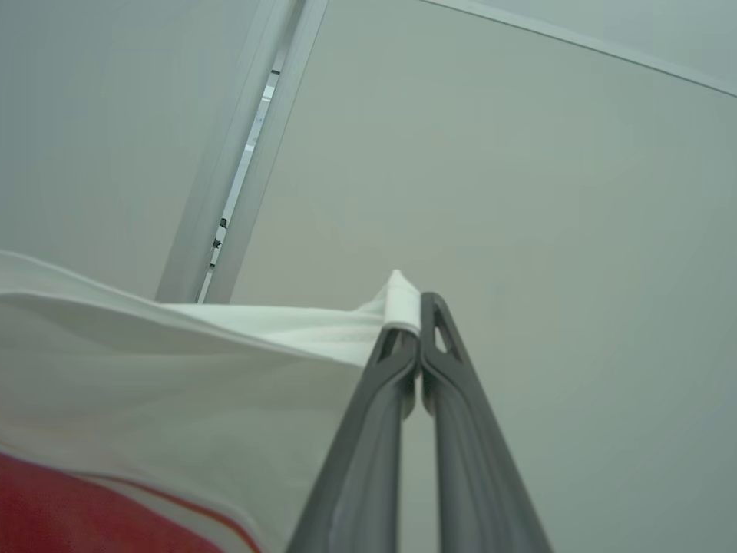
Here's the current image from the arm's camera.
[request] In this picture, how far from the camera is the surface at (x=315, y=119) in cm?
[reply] 52.1 cm.
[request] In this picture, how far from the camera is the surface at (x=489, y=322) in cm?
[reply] 48.8 cm.
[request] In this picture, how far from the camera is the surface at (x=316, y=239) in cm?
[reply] 48.4 cm.
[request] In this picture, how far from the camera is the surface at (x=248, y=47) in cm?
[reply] 52.9 cm.
